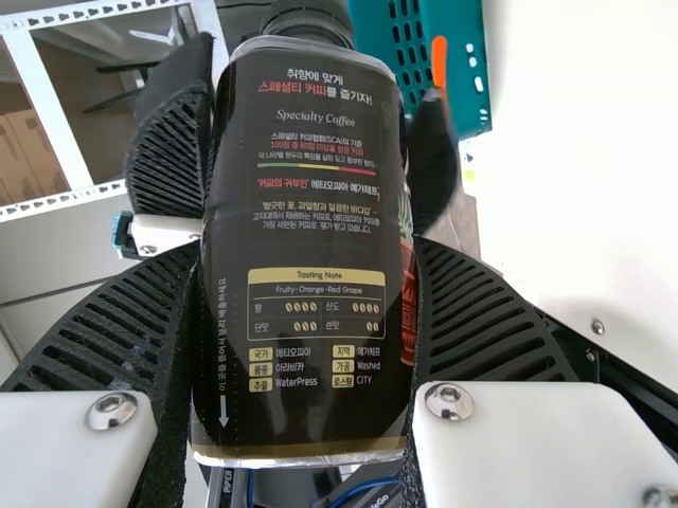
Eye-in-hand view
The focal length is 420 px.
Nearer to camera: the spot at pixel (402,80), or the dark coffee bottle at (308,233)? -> The dark coffee bottle at (308,233).
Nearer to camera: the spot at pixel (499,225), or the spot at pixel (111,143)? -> The spot at pixel (499,225).
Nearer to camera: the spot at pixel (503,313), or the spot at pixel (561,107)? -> The spot at pixel (503,313).
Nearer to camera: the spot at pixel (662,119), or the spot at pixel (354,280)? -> The spot at pixel (354,280).
